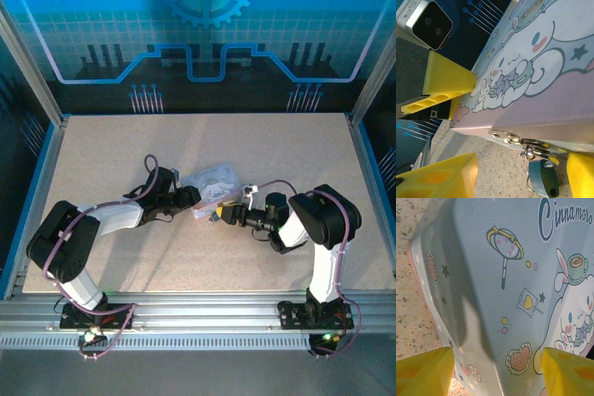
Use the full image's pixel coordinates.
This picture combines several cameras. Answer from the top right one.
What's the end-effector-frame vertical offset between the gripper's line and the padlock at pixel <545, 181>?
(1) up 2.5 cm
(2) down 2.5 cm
2
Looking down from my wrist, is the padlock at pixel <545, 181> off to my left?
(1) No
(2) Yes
1
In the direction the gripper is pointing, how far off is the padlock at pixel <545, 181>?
0.5 cm
